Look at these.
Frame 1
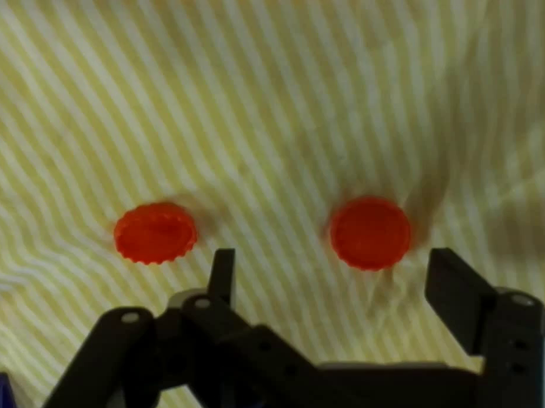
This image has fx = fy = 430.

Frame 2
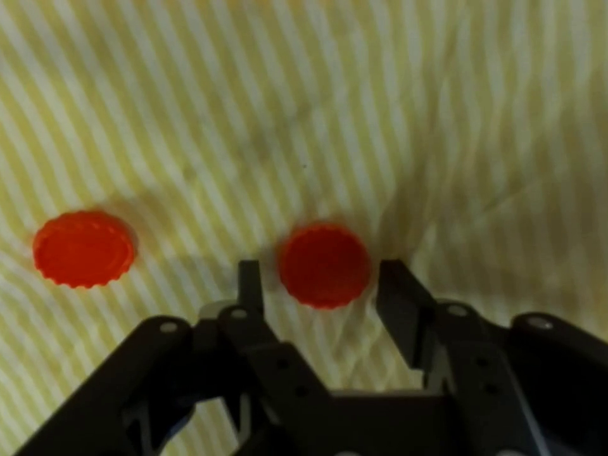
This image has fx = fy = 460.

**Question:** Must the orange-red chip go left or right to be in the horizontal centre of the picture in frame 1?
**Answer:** left

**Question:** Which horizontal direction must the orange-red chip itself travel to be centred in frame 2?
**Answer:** right

